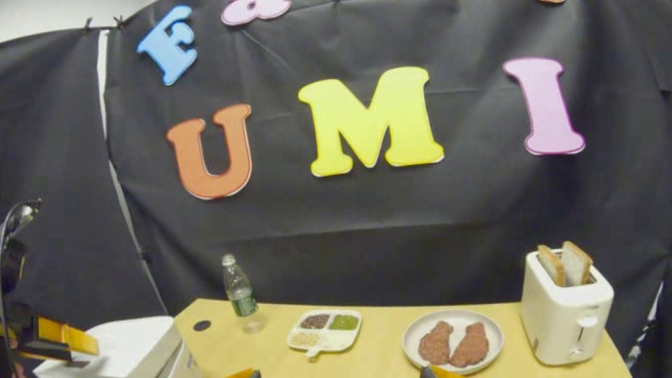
What's the z-distance of point (x=141, y=116) from the camera?

From the viewpoint of this photo, point (x=141, y=116) is 88.3cm away.

What's the z-distance of point (x=518, y=71) from the camera?

From the viewpoint of this photo, point (x=518, y=71) is 67.1cm away.

What's the z-distance of point (x=202, y=129) from the camera?

From the viewpoint of this photo, point (x=202, y=129) is 90.2cm away.

What's the z-distance of point (x=147, y=264) from the camera?

From the viewpoint of this photo, point (x=147, y=264) is 99.4cm away.

What's the z-distance of point (x=427, y=193) from the camera?

From the viewpoint of this photo, point (x=427, y=193) is 77.4cm away.

What's the z-distance of point (x=389, y=292) from the camera?

From the viewpoint of this photo, point (x=389, y=292) is 81.6cm away.

Q: distance between point (x=202, y=129) and point (x=147, y=264)?

The straight-line distance between point (x=202, y=129) and point (x=147, y=264) is 60.5cm.

Is point (x=252, y=279) more distant from the camera than 150cm?

no

